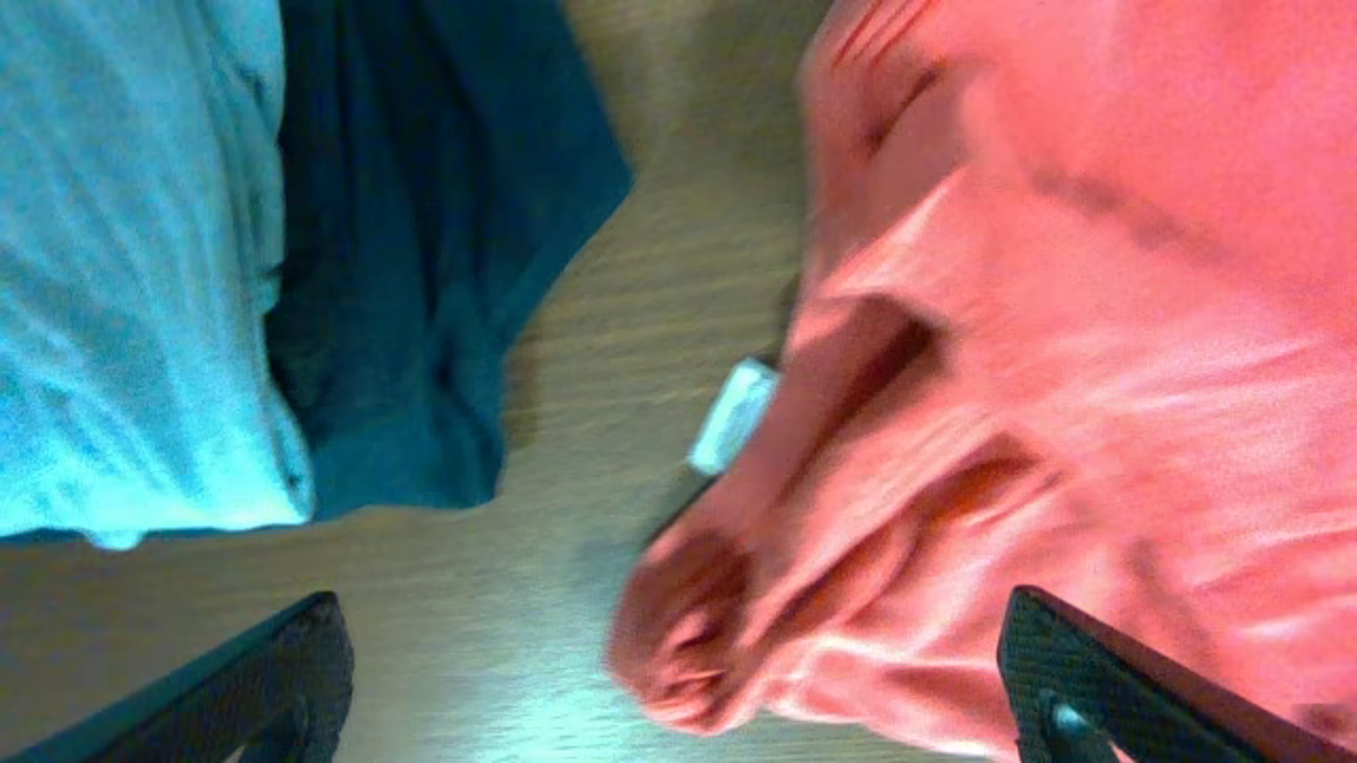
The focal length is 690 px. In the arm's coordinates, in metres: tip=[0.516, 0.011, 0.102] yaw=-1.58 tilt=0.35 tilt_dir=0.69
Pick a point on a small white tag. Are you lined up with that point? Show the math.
Small white tag: pixel (751, 382)
Where the gripper would land: (762, 435)
Offset right in the image ≈ -0.004 m
Offset up in the image ≈ 0.015 m
Image right, in the arm's axes = (cos(yaw), sin(yaw)) = (cos(-1.58), sin(-1.58)) = (-0.009, -1.000)
Image up, in the arm's axes = (-sin(yaw), cos(yaw)) = (1.000, -0.009)
Move = offset right · image right + offset up · image up = -0.004 · (-0.009, -1.000) + 0.015 · (1.000, -0.009) = (0.015, 0.004) m
Goal = tip + move = (0.516, 0.011) + (0.015, 0.004) = (0.531, 0.015) m
Length of the move = √(0.015² + 0.004²) = 0.016 m
Lined up (within 0.02 m)? 0.016 < 0.02, so yes
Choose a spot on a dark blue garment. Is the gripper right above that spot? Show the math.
Dark blue garment: pixel (459, 179)
Where the gripper would land: (762, 435)
Offset right in the image ≈ -0.078 m
Offset up in the image ≈ 0.068 m
Image right, in the arm's axes = (cos(yaw), sin(yaw)) = (cos(-1.58), sin(-1.58)) = (-0.009, -1.000)
Image up, in the arm's axes = (-sin(yaw), cos(yaw)) = (1.000, -0.009)
Move = offset right · image right + offset up · image up = -0.078 · (-0.009, -1.000) + 0.068 · (1.000, -0.009) = (0.069, 0.077) m
Goal = tip + move = (0.516, 0.011) + (0.069, 0.077) = (0.585, 0.088) m
Length of the move = √(0.069² + 0.077²) = 0.103 m
Lined up (within 0.02 m)? 0.103 ≥ 0.02, so no
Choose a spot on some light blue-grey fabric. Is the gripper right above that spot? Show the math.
Light blue-grey fabric: pixel (153, 444)
Where the gripper would land: (762, 435)
Offset right in the image ≈ -0.129 m
Offset up in the image ≈ 0.008 m
Image right, in the arm's axes = (cos(yaw), sin(yaw)) = (cos(-1.58), sin(-1.58)) = (-0.009, -1.000)
Image up, in the arm's axes = (-sin(yaw), cos(yaw)) = (1.000, -0.009)
Move = offset right · image right + offset up · image up = -0.129 · (-0.009, -1.000) + 0.008 · (1.000, -0.009) = (0.009, 0.129) m
Goal = tip + move = (0.516, 0.011) + (0.009, 0.129) = (0.525, 0.140) m
Length of the move = √(0.009² + 0.129²) = 0.129 m
Lined up (within 0.02 m)? 0.129 ≥ 0.02, so no
